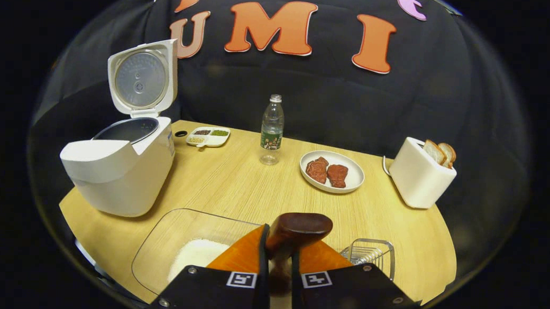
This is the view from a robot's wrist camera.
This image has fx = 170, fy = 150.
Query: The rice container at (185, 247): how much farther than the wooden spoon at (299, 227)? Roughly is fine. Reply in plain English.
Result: Roughly 141 millimetres farther from the camera.
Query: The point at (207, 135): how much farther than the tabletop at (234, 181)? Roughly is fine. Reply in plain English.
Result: Roughly 208 millimetres farther from the camera.
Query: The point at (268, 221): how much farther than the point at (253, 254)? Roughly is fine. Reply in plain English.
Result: Roughly 235 millimetres farther from the camera.
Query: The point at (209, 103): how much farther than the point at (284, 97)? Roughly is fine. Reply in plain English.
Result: Roughly 104 millimetres farther from the camera.
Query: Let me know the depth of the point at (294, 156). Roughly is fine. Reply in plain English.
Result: That's 587 millimetres.
